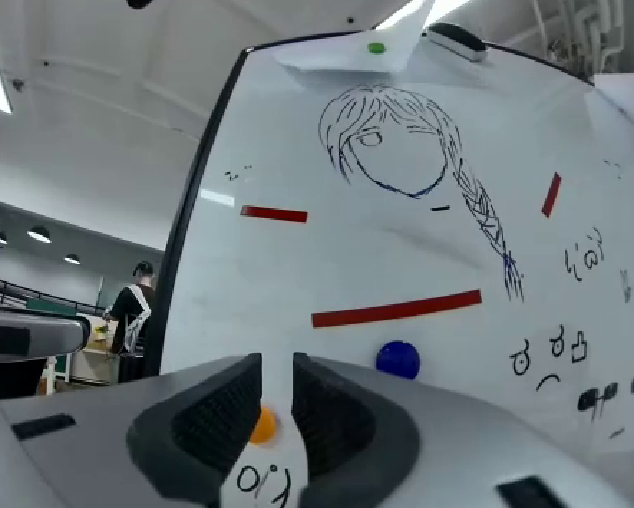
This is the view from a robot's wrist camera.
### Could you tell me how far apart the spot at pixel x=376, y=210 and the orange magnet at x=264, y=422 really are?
18.2 centimeters

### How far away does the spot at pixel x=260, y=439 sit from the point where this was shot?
12.1 centimeters

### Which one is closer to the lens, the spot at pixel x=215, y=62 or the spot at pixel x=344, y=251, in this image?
The spot at pixel x=344, y=251

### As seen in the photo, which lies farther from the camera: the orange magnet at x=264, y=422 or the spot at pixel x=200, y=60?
The spot at pixel x=200, y=60

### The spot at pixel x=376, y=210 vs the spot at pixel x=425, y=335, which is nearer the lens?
The spot at pixel x=425, y=335

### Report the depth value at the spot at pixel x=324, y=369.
9.2 centimeters

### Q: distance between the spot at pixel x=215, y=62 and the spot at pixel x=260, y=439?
291.6 centimeters

